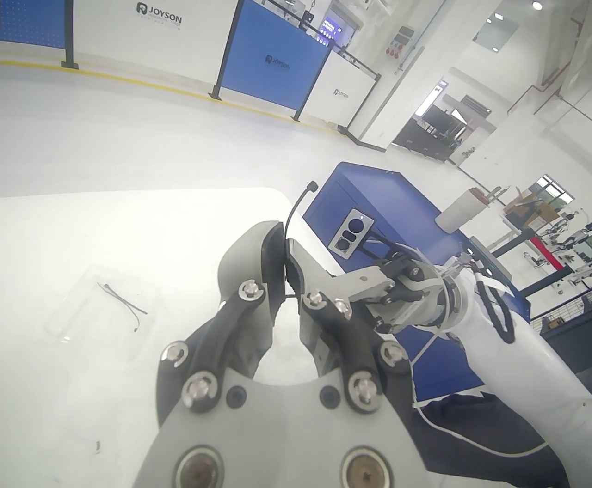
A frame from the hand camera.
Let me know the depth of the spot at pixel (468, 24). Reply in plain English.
Approximately 2.89 m.
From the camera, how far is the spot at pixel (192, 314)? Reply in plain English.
Close to 0.34 m.
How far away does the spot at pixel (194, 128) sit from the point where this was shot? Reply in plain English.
2.05 m or so.
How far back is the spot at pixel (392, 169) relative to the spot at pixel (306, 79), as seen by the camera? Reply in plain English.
Around 0.98 m, I think.
